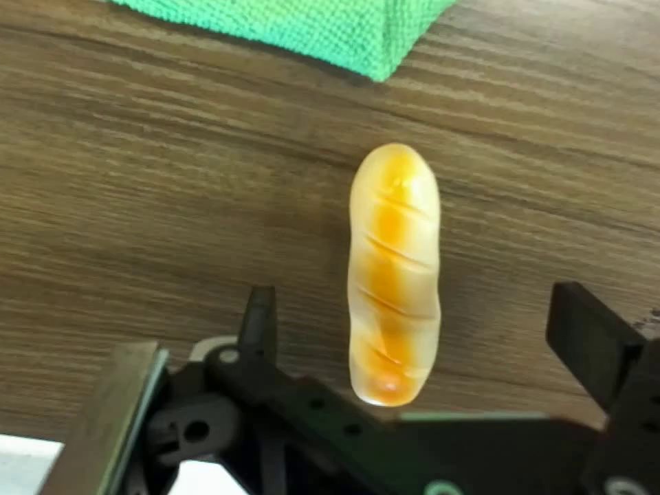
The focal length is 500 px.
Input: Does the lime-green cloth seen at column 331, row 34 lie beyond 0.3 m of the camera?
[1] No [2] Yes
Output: 1
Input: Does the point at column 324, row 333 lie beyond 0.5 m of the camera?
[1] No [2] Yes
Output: 1
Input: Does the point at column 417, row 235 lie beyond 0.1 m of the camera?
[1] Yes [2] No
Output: 1
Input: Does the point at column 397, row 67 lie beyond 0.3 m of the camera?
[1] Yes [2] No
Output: 2
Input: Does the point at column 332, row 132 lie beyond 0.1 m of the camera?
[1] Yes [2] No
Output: 1
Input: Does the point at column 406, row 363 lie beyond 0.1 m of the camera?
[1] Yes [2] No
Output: 1
